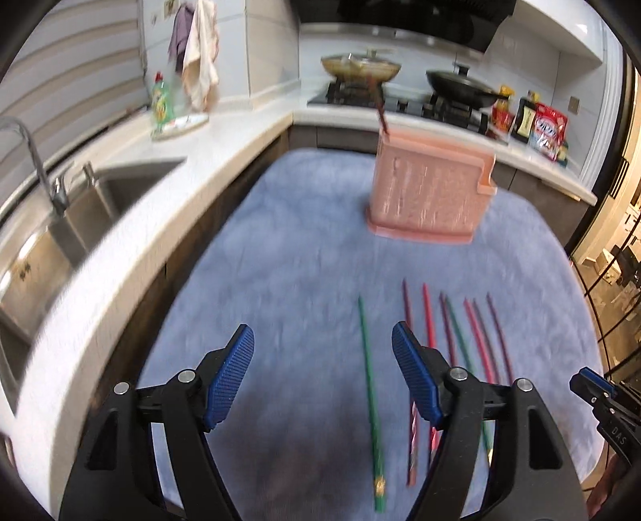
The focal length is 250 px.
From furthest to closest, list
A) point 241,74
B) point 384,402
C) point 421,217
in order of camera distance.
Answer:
point 241,74 > point 421,217 > point 384,402

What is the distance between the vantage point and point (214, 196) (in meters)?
0.388

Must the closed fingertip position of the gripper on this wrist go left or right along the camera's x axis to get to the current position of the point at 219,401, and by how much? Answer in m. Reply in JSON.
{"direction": "left", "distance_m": 0.035}

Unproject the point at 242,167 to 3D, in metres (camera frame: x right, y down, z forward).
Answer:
(-0.161, -0.189, 0.460)

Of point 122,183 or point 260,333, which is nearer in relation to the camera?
point 260,333

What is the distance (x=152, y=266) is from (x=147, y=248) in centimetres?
2.5

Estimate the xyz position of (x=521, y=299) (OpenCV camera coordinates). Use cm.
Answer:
(30.4, 6.1, 28.1)

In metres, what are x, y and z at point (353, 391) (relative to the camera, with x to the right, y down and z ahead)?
(0.031, 0.126, 0.210)

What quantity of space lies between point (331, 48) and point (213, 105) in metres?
0.704

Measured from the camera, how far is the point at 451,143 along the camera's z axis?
0.294m

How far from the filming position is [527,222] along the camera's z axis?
0.418 meters

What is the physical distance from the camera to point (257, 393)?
0.204 m

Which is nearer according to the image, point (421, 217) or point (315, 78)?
point (421, 217)

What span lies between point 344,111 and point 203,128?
0.437 meters

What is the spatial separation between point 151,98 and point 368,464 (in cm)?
118.5

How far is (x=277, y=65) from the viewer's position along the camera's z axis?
763 millimetres

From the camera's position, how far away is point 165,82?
1.938ft

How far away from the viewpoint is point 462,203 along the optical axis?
30.4 cm

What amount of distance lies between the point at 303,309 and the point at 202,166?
0.328 m

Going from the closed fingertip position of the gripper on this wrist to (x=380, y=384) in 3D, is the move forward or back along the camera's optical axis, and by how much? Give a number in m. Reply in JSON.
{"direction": "forward", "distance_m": 0.084}

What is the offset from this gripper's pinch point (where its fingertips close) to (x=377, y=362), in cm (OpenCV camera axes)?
(5.7, 6.9, 10.1)

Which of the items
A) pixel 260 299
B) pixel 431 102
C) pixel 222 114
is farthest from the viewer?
pixel 431 102

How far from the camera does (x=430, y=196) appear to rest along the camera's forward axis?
302 millimetres

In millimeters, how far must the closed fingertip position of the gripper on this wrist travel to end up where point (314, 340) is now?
126

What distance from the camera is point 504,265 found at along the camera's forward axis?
12.82 inches

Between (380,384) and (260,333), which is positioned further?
(260,333)

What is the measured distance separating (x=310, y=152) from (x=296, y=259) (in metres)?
0.352
